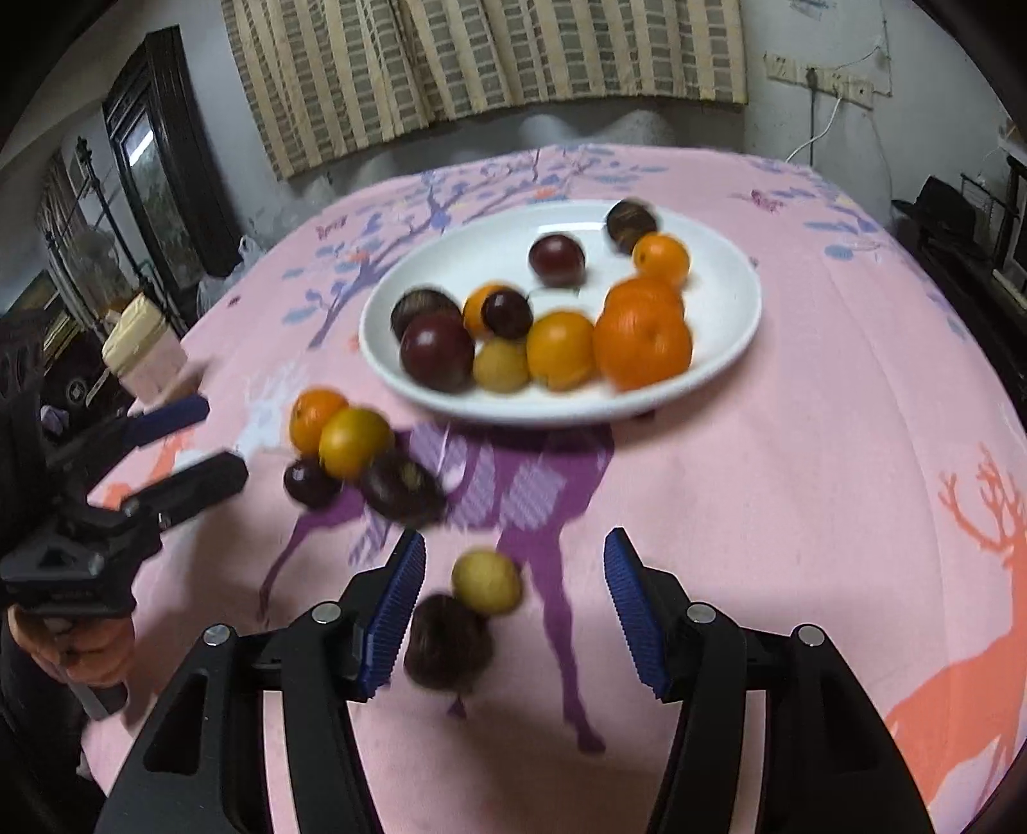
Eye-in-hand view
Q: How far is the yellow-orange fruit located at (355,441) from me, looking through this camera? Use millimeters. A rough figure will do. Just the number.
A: 175
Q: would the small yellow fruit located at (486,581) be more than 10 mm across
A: yes
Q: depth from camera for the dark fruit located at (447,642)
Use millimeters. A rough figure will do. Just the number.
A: 118
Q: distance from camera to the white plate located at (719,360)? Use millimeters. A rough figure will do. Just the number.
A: 153
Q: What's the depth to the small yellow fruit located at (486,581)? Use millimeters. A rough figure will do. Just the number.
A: 133
